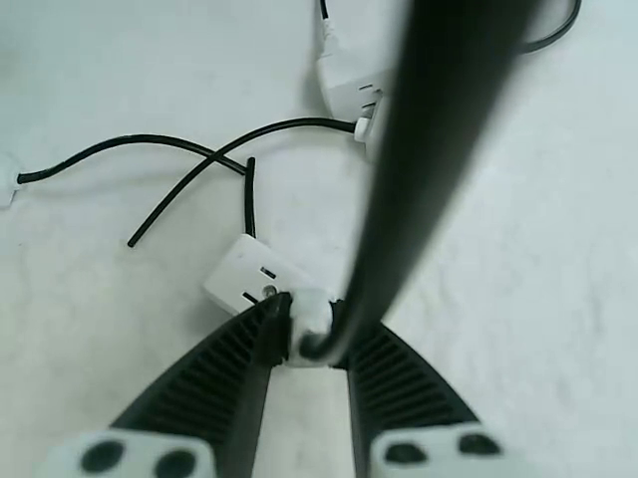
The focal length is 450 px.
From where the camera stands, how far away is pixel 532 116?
0.205 metres

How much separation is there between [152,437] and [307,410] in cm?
10.9

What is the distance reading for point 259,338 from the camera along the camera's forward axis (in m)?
0.110

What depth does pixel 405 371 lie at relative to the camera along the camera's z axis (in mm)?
98

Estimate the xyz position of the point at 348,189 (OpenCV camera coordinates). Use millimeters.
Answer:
(8, -23, 205)

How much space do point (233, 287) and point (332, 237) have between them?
0.051 meters

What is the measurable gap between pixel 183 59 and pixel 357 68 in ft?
0.353

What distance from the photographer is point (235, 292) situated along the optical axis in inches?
6.66

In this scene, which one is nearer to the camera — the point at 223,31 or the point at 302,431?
the point at 302,431

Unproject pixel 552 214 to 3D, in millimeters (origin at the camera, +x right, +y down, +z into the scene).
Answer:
(93, -10, 189)

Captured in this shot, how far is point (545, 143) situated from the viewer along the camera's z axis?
200 mm

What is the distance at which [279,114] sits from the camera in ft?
0.737

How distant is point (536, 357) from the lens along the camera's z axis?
17.1cm

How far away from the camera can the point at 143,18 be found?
260 millimetres

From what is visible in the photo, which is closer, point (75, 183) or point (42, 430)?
point (42, 430)

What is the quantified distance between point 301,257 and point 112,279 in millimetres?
88

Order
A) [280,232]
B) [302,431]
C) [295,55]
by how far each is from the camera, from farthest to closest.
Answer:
[295,55]
[280,232]
[302,431]
